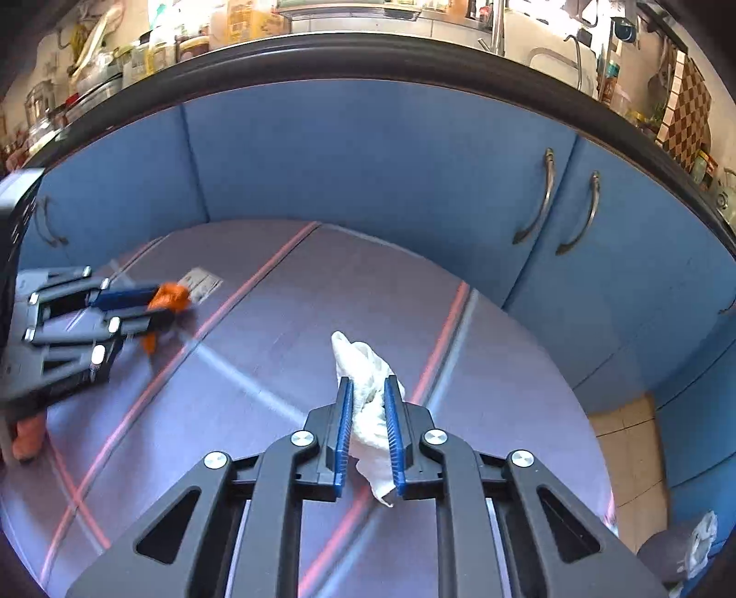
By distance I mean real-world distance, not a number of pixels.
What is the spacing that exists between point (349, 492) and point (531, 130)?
298 millimetres

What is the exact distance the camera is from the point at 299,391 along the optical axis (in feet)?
0.513

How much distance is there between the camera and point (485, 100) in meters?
0.166

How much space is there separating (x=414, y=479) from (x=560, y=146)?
28.4cm

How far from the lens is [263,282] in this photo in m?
0.210

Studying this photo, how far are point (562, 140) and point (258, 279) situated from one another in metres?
0.299

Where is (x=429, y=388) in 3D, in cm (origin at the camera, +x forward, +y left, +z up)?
(16.1, -3.6, -4.5)

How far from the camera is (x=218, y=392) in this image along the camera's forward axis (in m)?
0.151

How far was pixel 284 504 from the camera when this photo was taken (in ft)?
0.168

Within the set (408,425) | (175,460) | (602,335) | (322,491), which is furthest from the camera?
(602,335)

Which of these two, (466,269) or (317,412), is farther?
(466,269)

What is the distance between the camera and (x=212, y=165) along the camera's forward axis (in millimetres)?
220

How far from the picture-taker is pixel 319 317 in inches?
7.54

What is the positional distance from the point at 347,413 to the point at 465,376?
0.326ft

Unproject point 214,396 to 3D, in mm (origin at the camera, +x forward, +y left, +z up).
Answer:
(149, 94, -51)

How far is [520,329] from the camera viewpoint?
0.627 ft

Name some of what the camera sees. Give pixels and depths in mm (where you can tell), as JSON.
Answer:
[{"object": "dark bin", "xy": [667, 552]}, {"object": "tissue", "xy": [366, 396], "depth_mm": 122}]

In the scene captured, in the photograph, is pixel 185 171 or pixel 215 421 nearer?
pixel 215 421
